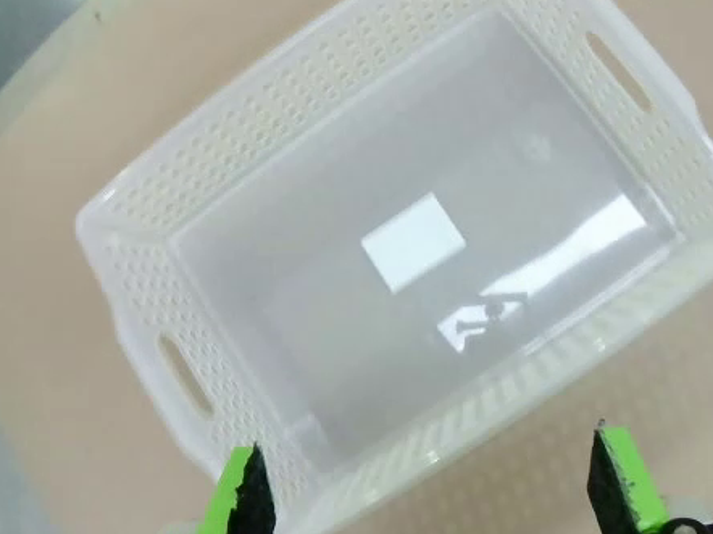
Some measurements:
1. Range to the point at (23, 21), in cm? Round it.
Around 151 centimeters.
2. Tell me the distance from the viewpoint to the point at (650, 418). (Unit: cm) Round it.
Roughly 29 centimeters from the viewpoint.
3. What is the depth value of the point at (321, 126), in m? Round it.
Around 0.35 meters.
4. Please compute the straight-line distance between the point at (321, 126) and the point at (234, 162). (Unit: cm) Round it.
Best guess: 6 centimeters.
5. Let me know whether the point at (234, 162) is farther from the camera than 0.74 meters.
No.
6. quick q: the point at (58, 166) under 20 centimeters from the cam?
No.
